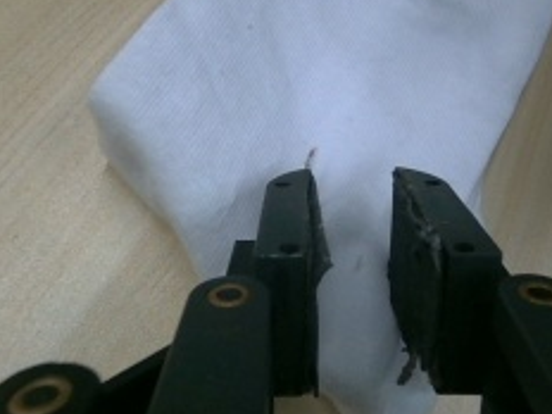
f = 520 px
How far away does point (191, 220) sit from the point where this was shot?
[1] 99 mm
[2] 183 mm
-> [1] 99 mm
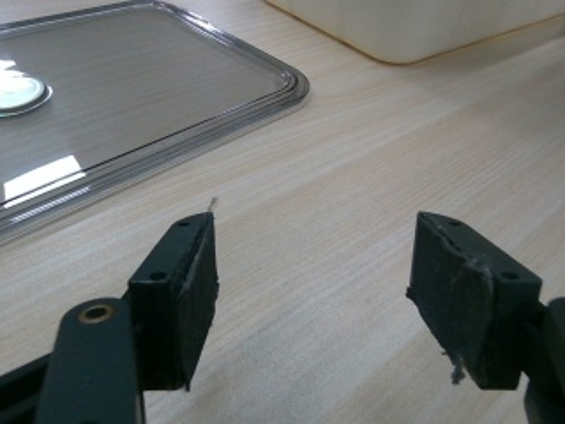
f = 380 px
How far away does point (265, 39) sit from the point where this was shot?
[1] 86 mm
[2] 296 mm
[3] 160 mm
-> [2] 296 mm
